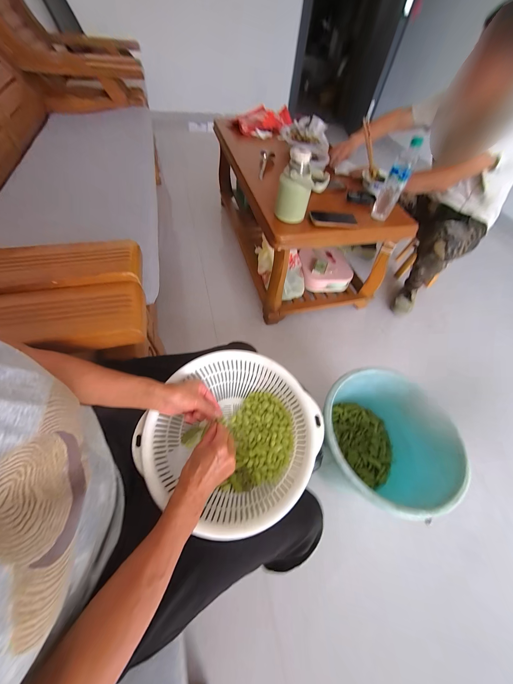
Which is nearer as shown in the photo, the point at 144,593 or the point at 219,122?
the point at 144,593

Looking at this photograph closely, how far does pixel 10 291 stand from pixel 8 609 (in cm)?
40.1

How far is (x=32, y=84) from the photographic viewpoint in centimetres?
120.4

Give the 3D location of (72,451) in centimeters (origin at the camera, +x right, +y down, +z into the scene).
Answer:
(-18.5, 11.0, 23.3)

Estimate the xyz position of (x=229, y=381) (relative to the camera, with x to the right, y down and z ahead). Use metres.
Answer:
(-0.055, 0.081, 0.474)

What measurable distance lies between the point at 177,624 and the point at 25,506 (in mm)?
249

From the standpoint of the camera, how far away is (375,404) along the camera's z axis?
2.411 ft

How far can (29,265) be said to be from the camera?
39.0cm

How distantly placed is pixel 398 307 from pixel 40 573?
133.4 centimetres

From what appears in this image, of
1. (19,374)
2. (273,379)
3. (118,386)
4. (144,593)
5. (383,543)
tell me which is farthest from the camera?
(383,543)

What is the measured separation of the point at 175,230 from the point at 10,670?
2137mm

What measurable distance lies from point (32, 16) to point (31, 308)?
256.6 centimetres

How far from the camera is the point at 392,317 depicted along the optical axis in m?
1.13

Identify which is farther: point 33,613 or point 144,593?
point 144,593

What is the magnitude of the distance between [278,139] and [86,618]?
1.65m

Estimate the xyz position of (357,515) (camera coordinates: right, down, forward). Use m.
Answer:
(0.346, 0.593, 0.789)

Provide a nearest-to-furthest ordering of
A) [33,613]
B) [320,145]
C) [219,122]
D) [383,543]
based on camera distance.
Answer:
[33,613] → [383,543] → [320,145] → [219,122]

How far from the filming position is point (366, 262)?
143.9 cm

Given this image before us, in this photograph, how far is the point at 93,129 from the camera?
4.162 feet

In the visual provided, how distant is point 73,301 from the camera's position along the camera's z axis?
14.72 inches

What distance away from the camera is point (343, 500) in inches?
33.06

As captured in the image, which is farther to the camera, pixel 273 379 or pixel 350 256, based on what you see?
pixel 350 256

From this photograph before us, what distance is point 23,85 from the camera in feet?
3.84
